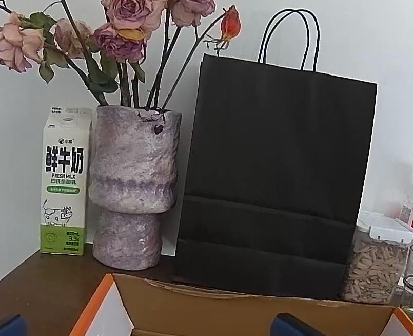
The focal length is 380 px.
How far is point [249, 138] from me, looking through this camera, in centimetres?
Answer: Close to 54.0 cm.
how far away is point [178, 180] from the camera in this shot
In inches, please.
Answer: It's about 23.8 in away.
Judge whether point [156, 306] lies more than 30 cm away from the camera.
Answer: yes
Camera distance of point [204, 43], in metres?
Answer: 0.614 m, roughly.
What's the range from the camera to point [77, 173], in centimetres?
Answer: 56.9 cm or so.
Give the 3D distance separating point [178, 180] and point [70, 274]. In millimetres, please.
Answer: roughly 220 mm
